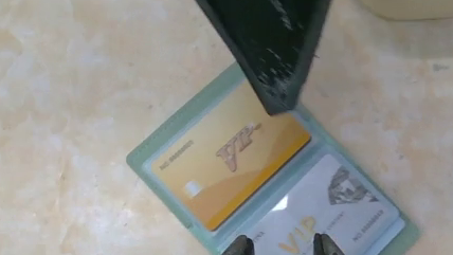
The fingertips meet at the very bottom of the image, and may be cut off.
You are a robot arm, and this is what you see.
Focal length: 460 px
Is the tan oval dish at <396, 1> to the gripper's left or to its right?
right
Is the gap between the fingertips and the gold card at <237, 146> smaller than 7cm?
no
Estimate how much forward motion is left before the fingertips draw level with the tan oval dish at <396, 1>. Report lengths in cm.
18.5cm
